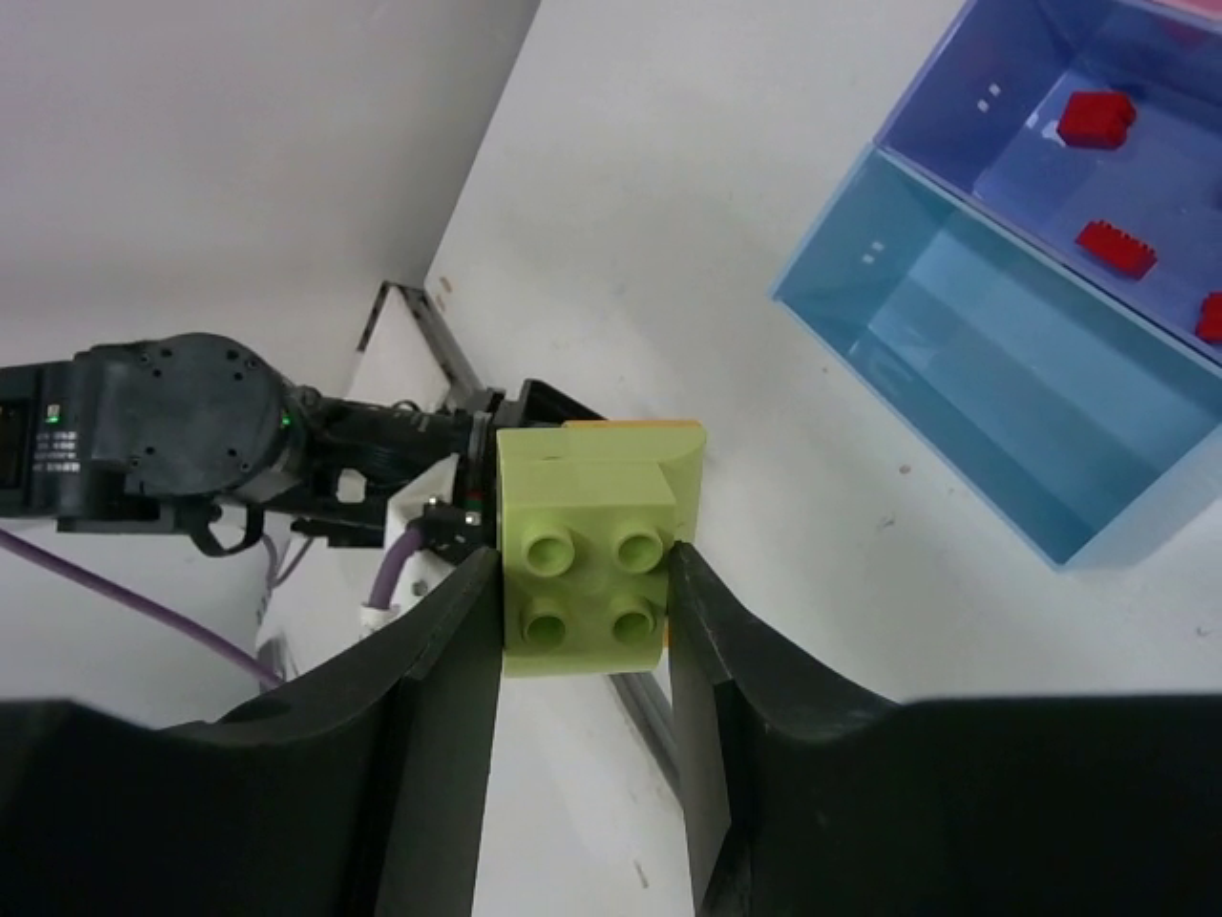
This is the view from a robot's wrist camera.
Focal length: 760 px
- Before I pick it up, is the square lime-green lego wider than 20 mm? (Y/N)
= Y
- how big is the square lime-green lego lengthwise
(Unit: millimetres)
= 55
